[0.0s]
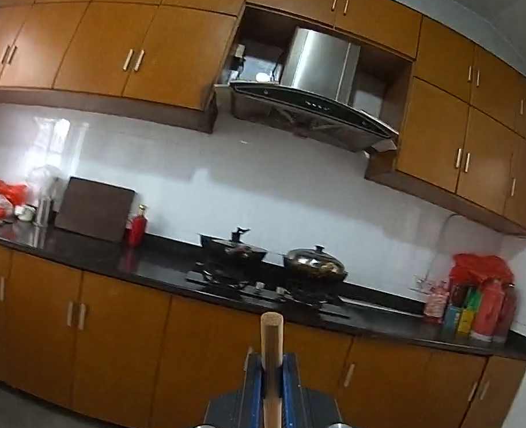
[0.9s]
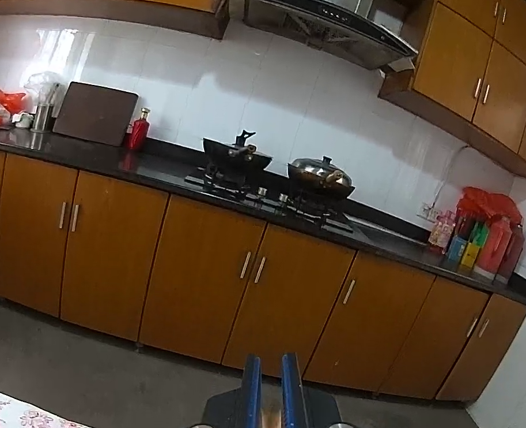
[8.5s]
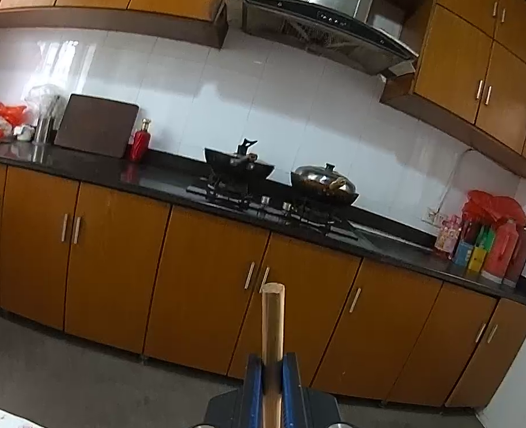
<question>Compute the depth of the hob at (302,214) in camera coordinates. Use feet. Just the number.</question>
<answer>5.0</answer>
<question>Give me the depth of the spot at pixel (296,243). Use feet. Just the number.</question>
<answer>4.4</answer>
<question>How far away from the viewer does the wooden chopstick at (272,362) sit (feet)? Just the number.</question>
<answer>0.4</answer>
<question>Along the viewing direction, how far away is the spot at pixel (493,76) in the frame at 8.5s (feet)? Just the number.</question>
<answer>4.8</answer>
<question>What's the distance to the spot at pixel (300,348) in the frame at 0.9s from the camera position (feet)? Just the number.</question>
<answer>4.8</answer>
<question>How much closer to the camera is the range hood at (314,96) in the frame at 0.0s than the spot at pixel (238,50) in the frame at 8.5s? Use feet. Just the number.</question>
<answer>0.9</answer>
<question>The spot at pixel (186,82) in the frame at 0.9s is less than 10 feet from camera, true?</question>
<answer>Yes.</answer>
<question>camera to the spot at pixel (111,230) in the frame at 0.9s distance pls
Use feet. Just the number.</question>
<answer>4.2</answer>
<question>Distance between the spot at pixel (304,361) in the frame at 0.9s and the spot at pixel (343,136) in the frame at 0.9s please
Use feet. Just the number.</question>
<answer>3.9</answer>
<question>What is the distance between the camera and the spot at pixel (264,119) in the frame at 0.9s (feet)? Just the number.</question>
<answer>6.0</answer>
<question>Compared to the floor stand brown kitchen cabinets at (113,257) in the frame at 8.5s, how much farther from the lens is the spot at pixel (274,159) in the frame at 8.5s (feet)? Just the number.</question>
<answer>1.8</answer>
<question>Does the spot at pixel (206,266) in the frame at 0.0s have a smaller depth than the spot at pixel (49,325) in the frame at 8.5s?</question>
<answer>No.</answer>
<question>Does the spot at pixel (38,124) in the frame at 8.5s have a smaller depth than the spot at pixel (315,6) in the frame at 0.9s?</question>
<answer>No.</answer>
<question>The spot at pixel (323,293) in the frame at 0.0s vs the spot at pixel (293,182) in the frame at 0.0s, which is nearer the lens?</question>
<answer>spot at pixel (323,293) in the frame at 0.0s</answer>
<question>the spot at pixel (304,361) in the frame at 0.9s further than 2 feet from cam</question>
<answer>Yes.</answer>
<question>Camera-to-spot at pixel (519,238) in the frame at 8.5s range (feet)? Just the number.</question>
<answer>5.3</answer>
